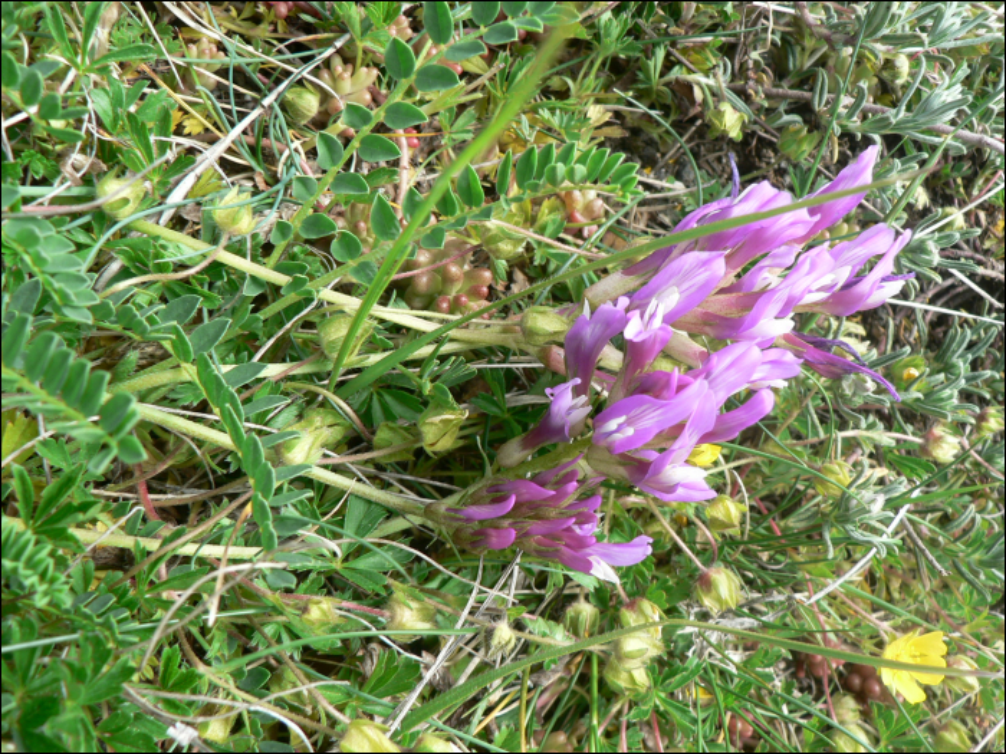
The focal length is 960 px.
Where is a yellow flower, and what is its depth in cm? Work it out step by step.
Pixel: (916, 657)
Endpoints: (900, 691), (934, 631)
Size in the image = √((934 − 900)² + (691 − 631)²) = 69 px
Real size ≈ 1.3 cm
Distance from the camera = focal length × real size / size in the image = 960 × 1.3 / 69 = 18.1 cm
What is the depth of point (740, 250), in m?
0.13
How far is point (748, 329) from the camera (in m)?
0.12
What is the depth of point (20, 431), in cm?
11.4
